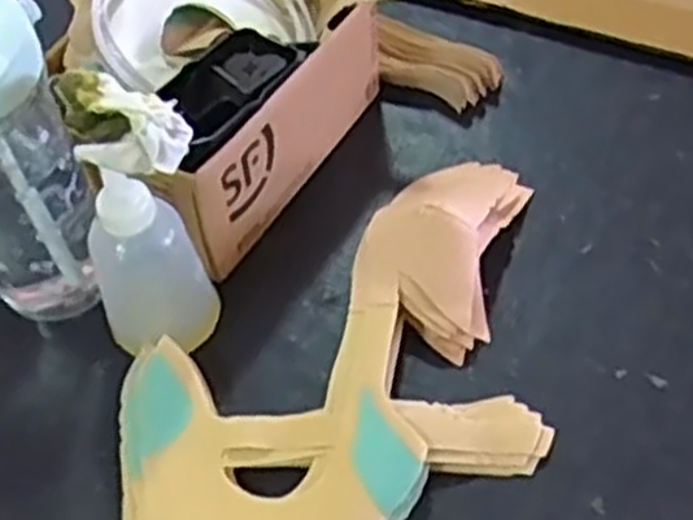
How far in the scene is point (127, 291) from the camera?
0.56 m

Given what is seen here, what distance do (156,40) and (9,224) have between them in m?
0.16

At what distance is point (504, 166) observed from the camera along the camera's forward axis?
66.4cm

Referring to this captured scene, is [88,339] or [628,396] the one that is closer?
[628,396]

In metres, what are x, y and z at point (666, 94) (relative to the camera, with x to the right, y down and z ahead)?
(0.238, -0.124, 0.697)

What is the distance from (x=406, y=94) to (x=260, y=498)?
32.9 cm

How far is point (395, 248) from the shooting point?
58.4cm

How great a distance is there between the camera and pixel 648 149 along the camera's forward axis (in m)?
0.67

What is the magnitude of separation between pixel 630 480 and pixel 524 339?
108mm

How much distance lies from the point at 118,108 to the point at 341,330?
206 millimetres

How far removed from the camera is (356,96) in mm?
686

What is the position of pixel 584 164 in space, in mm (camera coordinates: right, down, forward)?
(169, -68, 670)

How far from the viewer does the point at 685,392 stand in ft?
1.83

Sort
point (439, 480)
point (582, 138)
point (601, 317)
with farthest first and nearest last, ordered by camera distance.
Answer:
point (582, 138), point (601, 317), point (439, 480)

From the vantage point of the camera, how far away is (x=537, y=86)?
71.2 centimetres

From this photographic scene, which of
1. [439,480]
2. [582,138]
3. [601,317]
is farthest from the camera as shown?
[582,138]

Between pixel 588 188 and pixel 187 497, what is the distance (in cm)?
33.6

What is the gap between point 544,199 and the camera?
655 millimetres

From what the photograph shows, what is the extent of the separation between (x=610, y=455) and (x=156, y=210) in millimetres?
289

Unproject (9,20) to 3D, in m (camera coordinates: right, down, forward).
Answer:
(-0.169, -0.121, 0.490)

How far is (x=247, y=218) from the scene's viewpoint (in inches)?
24.31

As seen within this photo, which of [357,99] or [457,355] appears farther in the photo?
[357,99]
